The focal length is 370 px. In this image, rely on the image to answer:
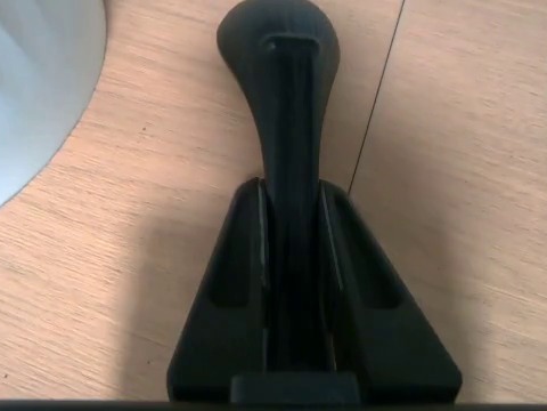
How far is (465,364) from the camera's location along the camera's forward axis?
0.132 metres

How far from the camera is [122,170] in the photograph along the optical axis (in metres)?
0.153

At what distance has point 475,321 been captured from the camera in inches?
5.44

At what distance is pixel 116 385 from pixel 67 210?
7.0 centimetres

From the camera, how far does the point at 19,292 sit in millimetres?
134

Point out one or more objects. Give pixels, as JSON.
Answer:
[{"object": "black handle", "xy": [279, 69]}]

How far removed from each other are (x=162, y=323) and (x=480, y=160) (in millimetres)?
144

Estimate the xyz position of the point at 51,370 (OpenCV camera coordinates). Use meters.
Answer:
(-0.077, 0.057, 0.125)

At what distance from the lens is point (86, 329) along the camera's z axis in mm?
130

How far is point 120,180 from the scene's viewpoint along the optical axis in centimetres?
15.2

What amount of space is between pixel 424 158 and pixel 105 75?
144 millimetres

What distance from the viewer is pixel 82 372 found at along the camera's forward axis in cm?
12.5

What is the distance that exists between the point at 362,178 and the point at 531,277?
74mm

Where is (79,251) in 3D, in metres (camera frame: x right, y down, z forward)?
(-0.075, 0.018, 0.141)

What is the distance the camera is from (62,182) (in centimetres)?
14.7
